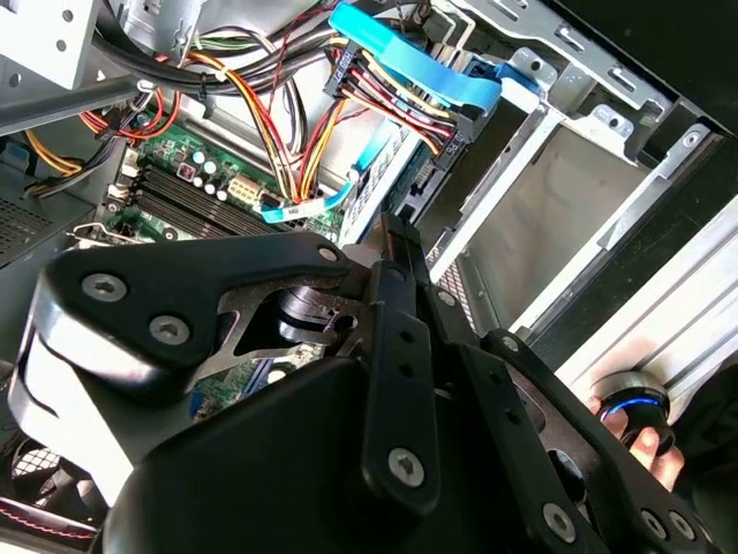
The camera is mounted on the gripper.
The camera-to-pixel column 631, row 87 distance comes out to 14.7 centimetres.
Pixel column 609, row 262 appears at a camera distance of 17.1 centimetres.
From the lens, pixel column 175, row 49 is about 24.5 centimetres away.
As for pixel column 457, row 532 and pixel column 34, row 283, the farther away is pixel column 34, row 283.
